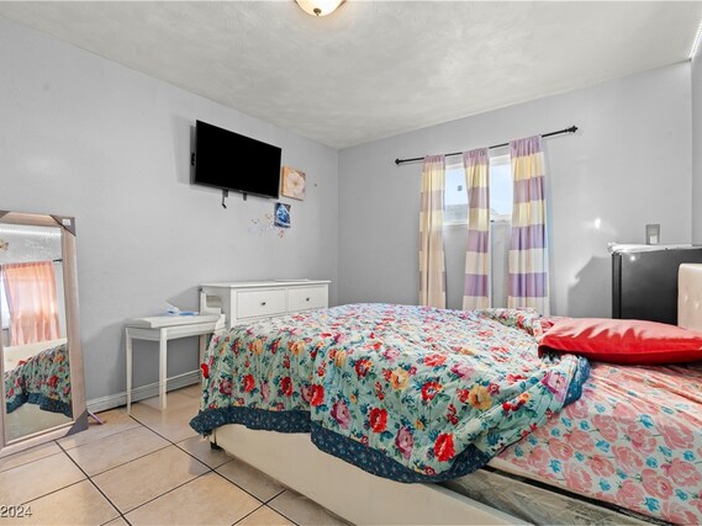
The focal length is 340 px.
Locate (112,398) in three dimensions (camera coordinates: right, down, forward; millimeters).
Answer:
(-1782, 1018, 2604)

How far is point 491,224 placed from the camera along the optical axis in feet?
11.0

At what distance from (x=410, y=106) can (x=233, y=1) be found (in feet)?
5.81

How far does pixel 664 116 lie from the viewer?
2582 mm

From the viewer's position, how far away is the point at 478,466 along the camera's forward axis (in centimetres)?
102

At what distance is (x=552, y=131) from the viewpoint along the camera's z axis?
9.97 ft

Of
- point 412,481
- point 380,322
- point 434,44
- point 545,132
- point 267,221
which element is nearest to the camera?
point 412,481

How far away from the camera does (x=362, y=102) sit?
3.21 metres

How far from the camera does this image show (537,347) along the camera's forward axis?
1.42 m

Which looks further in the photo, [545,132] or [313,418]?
[545,132]

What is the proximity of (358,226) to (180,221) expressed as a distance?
2.06m

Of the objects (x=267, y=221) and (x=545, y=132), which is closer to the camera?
(x=545, y=132)

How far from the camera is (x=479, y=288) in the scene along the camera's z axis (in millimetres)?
3276

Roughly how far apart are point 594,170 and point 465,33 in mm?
1606

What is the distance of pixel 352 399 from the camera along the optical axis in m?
1.30

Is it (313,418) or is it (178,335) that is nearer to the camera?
(313,418)

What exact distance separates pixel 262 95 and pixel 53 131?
1.55 metres

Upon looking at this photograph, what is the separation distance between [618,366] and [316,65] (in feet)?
8.67

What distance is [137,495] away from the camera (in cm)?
158

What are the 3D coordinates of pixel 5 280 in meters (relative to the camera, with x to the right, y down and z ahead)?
(-2.07, 0.10, 2.10)

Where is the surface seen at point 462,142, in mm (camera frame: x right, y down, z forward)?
(1150, -1248, 3521)

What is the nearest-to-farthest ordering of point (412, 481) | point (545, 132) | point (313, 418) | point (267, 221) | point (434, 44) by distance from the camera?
point (412, 481) < point (313, 418) < point (434, 44) < point (545, 132) < point (267, 221)

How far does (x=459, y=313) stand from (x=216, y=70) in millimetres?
2607
